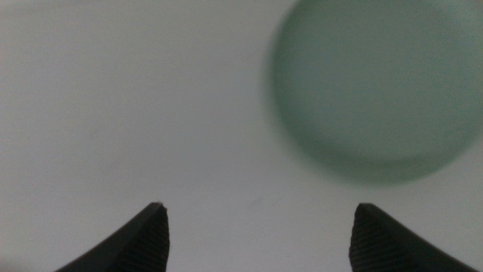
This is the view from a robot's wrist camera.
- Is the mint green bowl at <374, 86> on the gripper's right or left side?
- right
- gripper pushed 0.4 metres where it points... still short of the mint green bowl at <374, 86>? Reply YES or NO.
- NO
